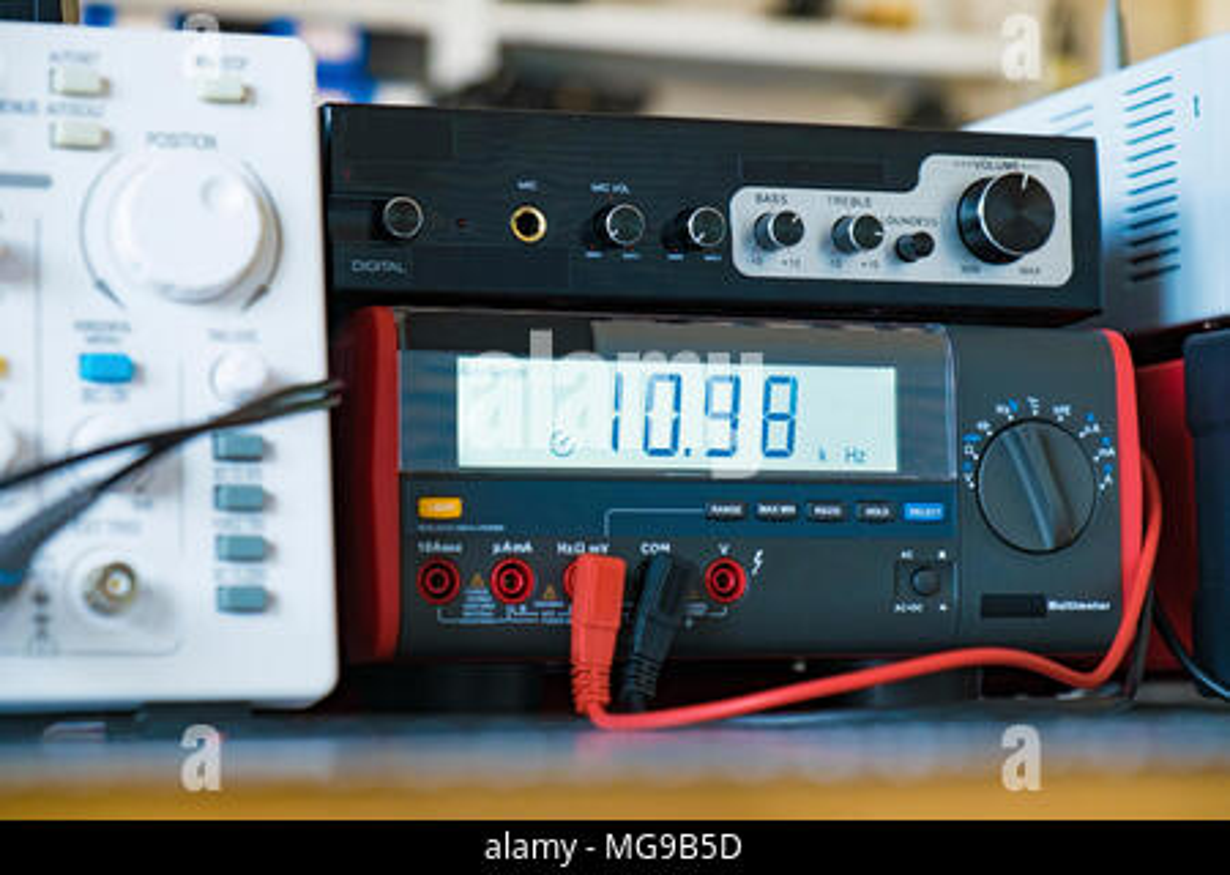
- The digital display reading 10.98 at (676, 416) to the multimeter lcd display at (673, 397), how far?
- 0.6 cm
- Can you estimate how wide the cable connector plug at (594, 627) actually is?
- 1.3 cm
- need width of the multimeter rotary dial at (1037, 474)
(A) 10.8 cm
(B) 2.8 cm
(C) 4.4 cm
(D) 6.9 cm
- (C)
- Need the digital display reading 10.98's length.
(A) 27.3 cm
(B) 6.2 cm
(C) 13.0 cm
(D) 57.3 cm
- (C)
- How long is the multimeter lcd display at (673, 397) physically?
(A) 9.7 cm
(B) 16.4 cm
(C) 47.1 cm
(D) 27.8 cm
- (B)
